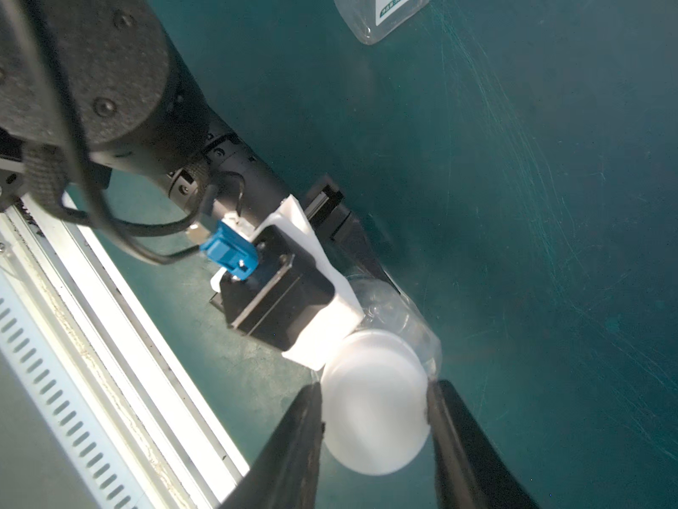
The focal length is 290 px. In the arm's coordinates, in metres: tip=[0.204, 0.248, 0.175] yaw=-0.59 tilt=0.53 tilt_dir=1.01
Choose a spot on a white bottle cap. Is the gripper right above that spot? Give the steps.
White bottle cap: pixel (373, 378)
Going straight down, the gripper lands at: (368, 394)
Offset right in the picture ≈ 0.002 m
Offset up in the picture ≈ 0.005 m
Picture right, in the arm's axes = (cos(yaw), sin(yaw)) = (cos(-0.59), sin(-0.59)) = (0.831, -0.556)
Picture up, in the arm's axes = (-sin(yaw), cos(yaw)) = (0.556, 0.831)
Move = offset right × picture right + offset up × picture up = 0.002 × (0.831, -0.556) + 0.005 × (0.556, 0.831) = (0.004, 0.003) m
New position = tip + move = (0.204, 0.248) + (0.004, 0.003) = (0.208, 0.251) m
Length of the move = √(0.004² + 0.003²) = 0.005 m
Lined up (within 0.02 m)? 0.005 < 0.02, so yes
